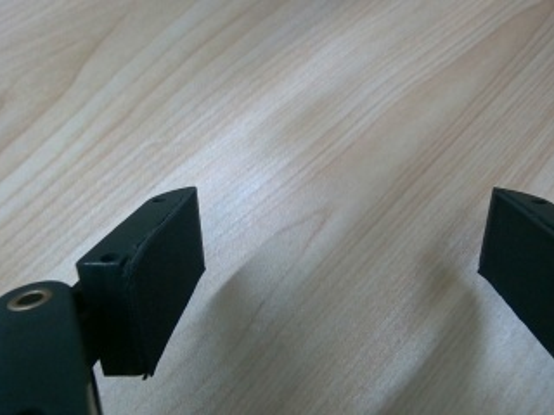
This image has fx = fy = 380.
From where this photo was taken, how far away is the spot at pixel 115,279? 2.6 in
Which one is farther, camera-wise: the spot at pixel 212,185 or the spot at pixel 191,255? The spot at pixel 212,185
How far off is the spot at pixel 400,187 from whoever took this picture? 4.7 in
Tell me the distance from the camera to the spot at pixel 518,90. 5.2 in
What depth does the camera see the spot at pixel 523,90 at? 5.2 in
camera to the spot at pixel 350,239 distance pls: 4.5 in
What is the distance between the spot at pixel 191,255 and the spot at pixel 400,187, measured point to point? 2.7 in
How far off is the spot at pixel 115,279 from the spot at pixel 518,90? 5.8 in
